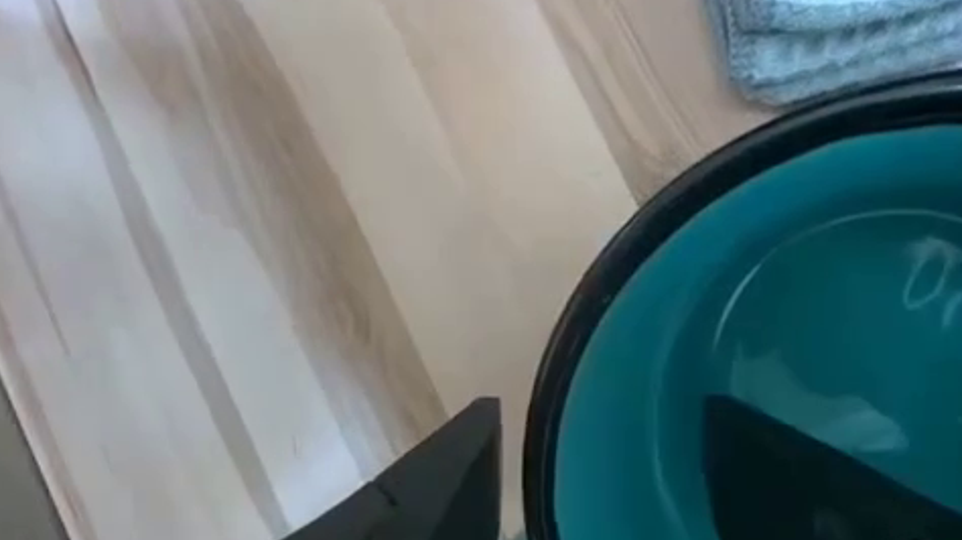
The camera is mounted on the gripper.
Aligning the fingers with the grey cloth located at (845,11), as seen in the wrist camera, takes a vertical move of 6.5 cm up.
Measured along the approach axis, the fingertips are short of the teal mug located at (898,275) by 3.1 cm.
Depth-wise, along the approach, the grey cloth located at (845,11) lies in front of the fingers by 5.1 cm.
Relative to the end effector, the teal mug located at (898,275) falls on the right.
In the left-right direction, the grey cloth located at (845,11) is displaced from the claw by 5.2 cm right.
